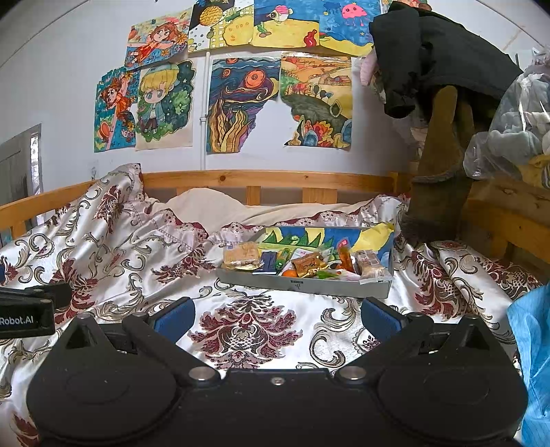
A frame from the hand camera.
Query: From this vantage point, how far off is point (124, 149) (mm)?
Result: It's roughly 881 millimeters from the lens.
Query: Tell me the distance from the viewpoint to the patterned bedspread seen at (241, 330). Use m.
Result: Roughly 0.372 meters from the viewpoint.
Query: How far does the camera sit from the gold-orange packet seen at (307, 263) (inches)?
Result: The camera is 19.8 inches from the gold-orange packet seen at (307, 263).
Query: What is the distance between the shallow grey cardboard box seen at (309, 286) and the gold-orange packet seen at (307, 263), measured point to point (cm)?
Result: Close to 6.0 centimeters.
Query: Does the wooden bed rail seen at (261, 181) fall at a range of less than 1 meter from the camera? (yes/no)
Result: Yes.
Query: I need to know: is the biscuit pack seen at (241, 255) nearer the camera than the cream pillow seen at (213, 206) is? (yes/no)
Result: Yes.
